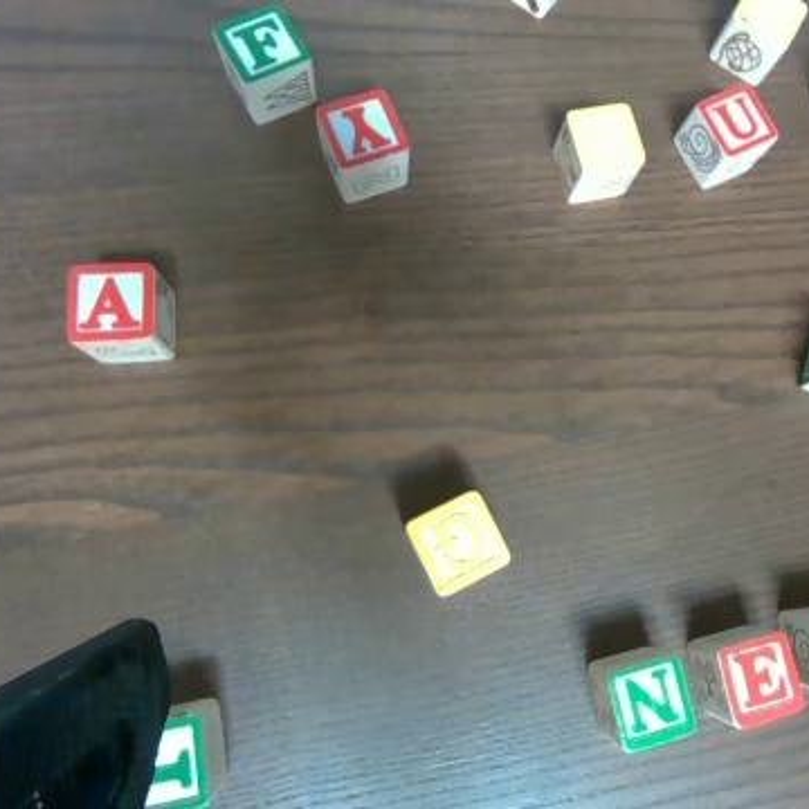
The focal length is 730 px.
pointing at the yellow cube at (601,156): required horizontal and vertical move
Give it in centimetres. Say it as you would aloud. Answer: Right by four centimetres / up by three centimetres
How far are you from the yellow-faced cube at (459,547)? Measure from the fingertips. Give it in centimetres. Say it as you would aloud. Answer: Eighteen centimetres
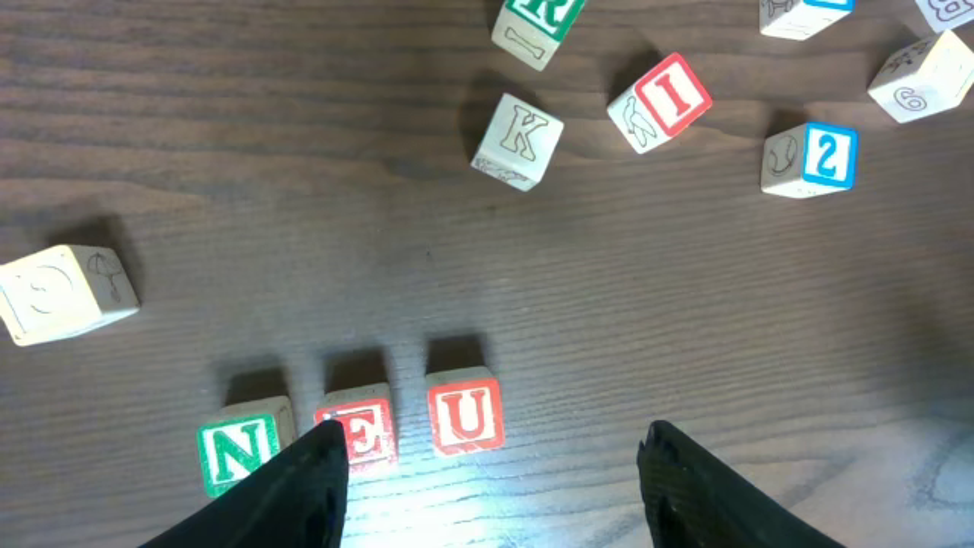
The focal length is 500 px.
How far are you from the green-edged block at (238,442)? Measure from the fingertips. Give it in centimetres. Say it as you would aloud. Answer: Fourteen centimetres
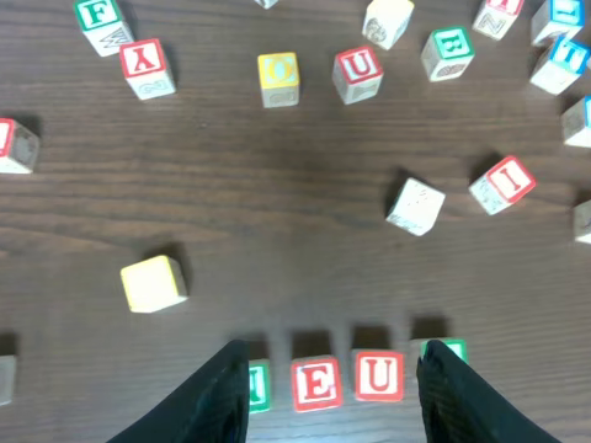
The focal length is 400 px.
How far are you from the yellow-faced cube at (152,278)? Measure from the fingertips. Give it in centimetres. Say it as you would aloud. Answer: Twenty centimetres
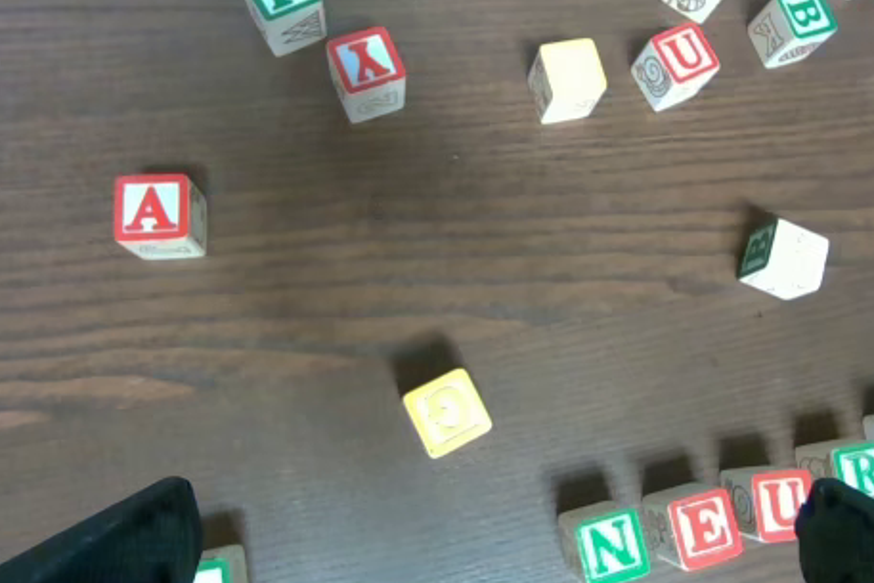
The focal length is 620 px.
How far are you from the yellow-faced cube at (448,415)? Measure from the fingertips. Give it in centimetres. Say it as you would aloud. Answer: Eighteen centimetres
